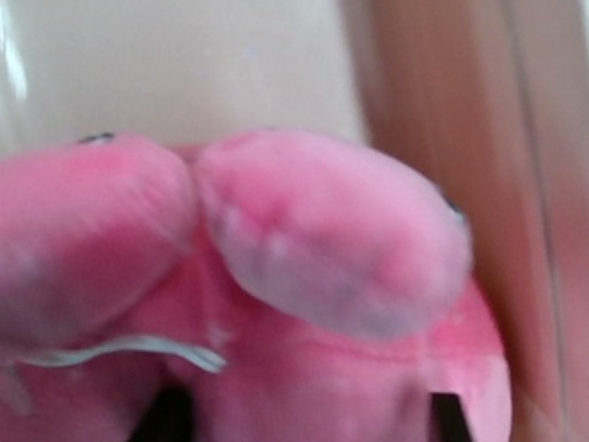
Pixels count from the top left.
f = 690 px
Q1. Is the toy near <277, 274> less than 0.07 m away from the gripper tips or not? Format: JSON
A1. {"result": true}

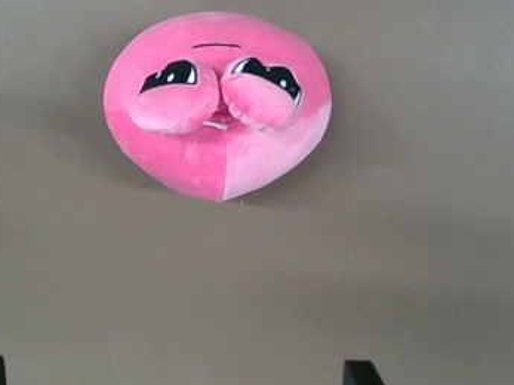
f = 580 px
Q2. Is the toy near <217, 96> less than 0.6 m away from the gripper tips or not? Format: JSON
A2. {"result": true}

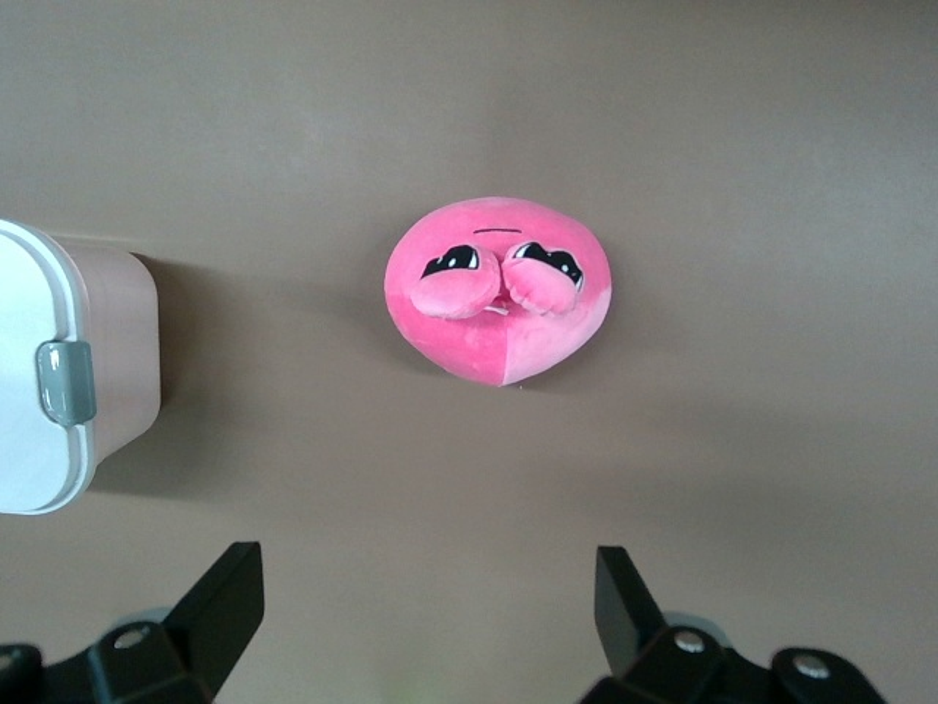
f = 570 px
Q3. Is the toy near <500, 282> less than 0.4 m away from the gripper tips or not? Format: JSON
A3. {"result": true}

